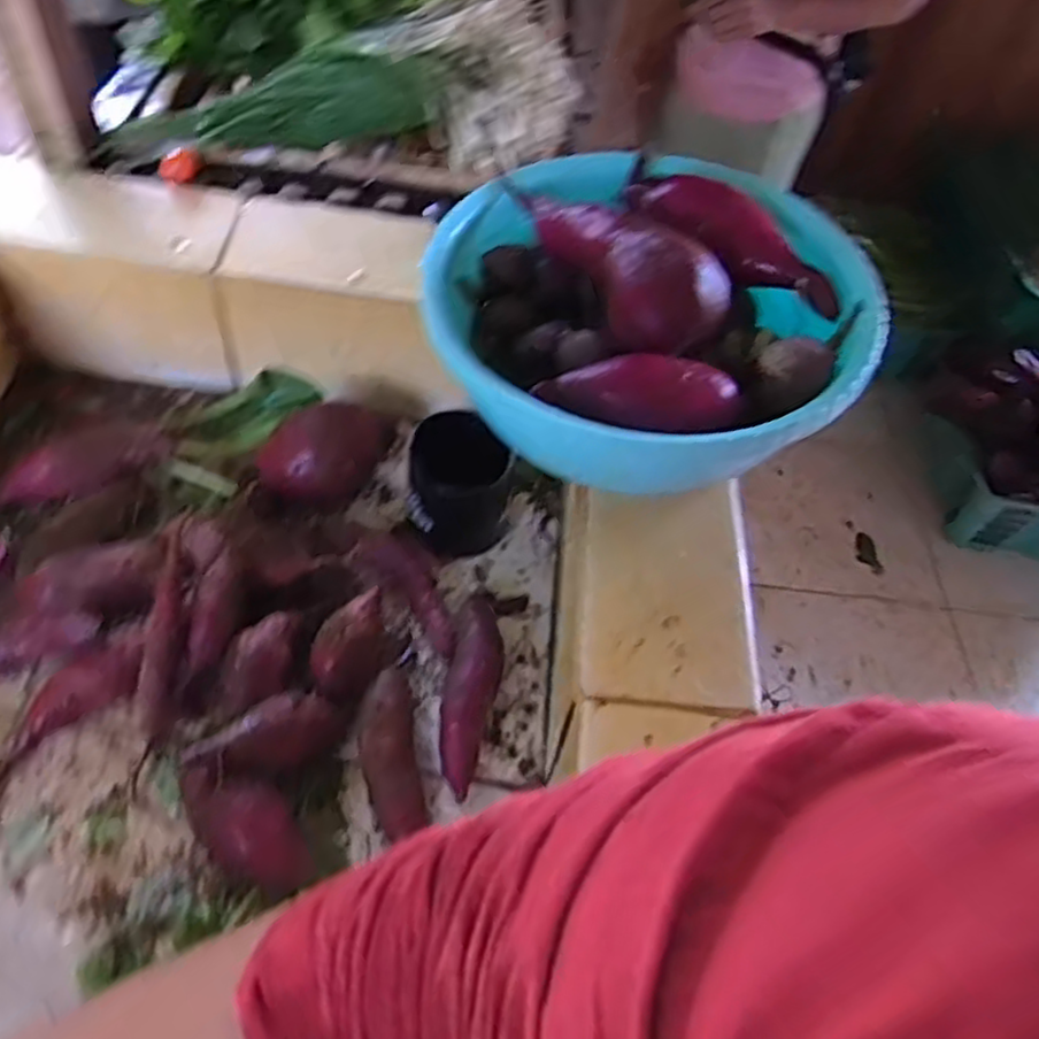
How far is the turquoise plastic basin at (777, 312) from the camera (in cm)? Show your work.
Edge pixels: (422, 323), (891, 323)
Physical span: about 31.5 cm
Span in pixels = 891 - 422 = 469 px
Focal length: about 830 px
Distance from the camera = focal length * physical span / span in pixels = 830 * 31.5 / 469 = 55.7 cm
